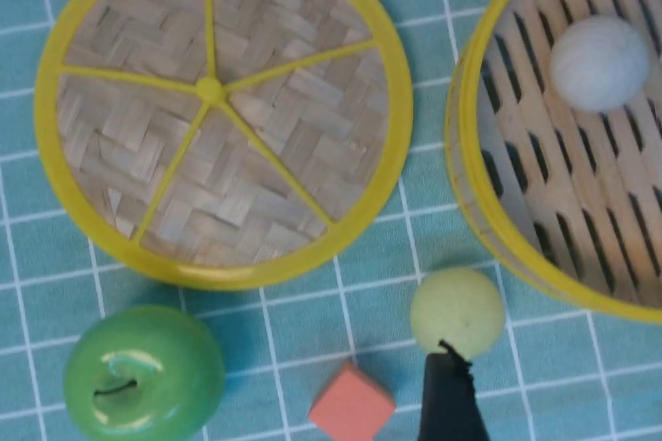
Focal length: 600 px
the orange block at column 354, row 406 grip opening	1.5 in.
